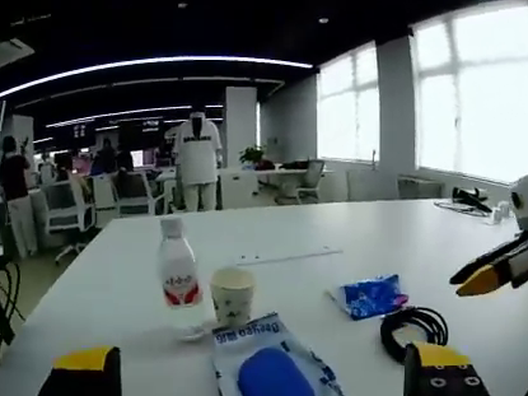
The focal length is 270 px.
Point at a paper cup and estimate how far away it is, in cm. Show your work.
Pixel: (233, 284)
Opposite edges: (213, 296), (252, 296)
Span in pixels = 252 - 213 = 39 px
Actual span: about 5.4 cm
Depth = focal length * actual span / span in pixels = 270 * 5.4 / 39 = 37.4 cm
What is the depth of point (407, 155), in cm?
278.9
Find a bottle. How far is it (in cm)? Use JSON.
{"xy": [176, 257], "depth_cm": 31.9}
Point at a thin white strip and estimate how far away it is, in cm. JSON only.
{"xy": [182, 57], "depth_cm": 348.0}
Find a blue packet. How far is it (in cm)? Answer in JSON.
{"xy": [372, 297], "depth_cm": 43.4}
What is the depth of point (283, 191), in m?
3.922
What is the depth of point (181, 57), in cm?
347.8
